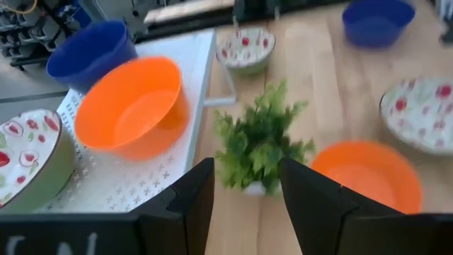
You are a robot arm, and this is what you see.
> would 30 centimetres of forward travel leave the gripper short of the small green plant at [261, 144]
no
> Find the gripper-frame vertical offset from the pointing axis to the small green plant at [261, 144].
The up/down offset of the small green plant at [261, 144] from the tool axis, in the tool frame, is 3.6 centimetres down.
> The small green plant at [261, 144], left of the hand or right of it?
The small green plant at [261, 144] lies to the gripper's right.
